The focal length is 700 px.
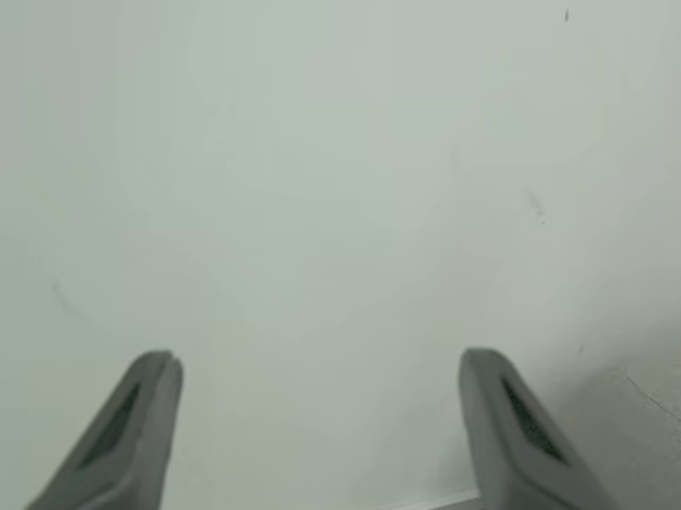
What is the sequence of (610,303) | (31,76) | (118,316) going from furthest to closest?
1. (610,303)
2. (118,316)
3. (31,76)

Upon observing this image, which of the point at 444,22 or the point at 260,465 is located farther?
the point at 260,465

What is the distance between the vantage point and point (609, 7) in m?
0.620

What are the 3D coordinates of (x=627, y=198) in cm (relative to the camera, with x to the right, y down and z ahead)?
(29.1, -5.7, 73.0)

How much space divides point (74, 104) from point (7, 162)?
5.8cm

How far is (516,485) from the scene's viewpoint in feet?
0.269

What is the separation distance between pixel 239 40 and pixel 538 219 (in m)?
0.345

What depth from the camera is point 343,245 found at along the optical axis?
595 millimetres

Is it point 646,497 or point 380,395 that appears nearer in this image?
point 646,497

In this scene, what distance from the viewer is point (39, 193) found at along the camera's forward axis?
0.465m

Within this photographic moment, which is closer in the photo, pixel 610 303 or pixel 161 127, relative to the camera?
pixel 161 127

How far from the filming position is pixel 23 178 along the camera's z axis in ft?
1.497

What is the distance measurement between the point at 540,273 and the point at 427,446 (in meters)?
0.224

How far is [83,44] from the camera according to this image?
444mm

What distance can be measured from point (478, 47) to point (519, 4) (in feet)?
0.153

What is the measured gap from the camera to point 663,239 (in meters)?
0.783

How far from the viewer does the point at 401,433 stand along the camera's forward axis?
729 mm

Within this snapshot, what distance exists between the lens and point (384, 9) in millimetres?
529

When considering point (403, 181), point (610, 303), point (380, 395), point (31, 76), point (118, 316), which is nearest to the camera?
point (31, 76)

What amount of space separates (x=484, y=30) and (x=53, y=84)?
0.332m

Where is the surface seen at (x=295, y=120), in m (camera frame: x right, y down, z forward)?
(-0.035, -0.101, 0.531)

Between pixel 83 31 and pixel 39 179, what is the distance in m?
0.101

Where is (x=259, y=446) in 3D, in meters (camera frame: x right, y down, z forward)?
(-0.078, 0.184, 0.647)
